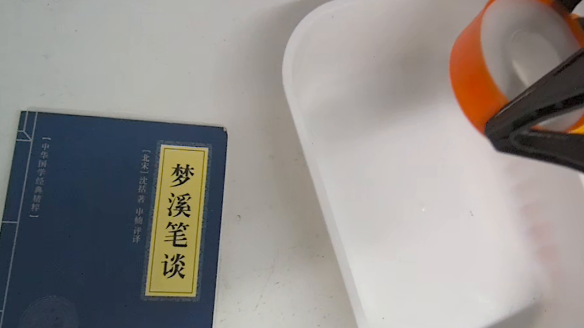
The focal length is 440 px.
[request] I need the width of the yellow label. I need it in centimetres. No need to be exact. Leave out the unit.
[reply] 3
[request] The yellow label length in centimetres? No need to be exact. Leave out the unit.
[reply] 9
